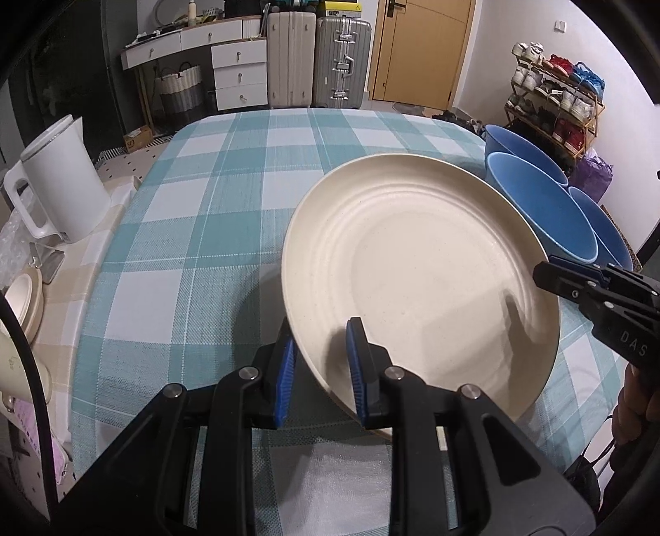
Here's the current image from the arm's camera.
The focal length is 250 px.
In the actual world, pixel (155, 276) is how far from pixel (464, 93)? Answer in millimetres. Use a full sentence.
The straight-line distance between pixel (155, 276) and pixel (464, 93) is 3064 mm.
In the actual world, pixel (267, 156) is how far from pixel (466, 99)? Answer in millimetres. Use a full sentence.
The straight-line distance between pixel (267, 156) and pixel (466, 99) is 2788 mm.
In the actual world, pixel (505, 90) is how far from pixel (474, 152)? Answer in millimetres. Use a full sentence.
The straight-line distance between pixel (505, 90) and pixel (474, 152) is 2054 mm.
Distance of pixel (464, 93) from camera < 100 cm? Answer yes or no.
No
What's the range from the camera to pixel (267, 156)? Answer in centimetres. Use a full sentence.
From the viewpoint of this photo, pixel (267, 156) is 34.4 cm away.
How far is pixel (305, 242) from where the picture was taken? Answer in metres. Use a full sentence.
Pixel (305, 242) has a depth from the camera of 0.142 m.
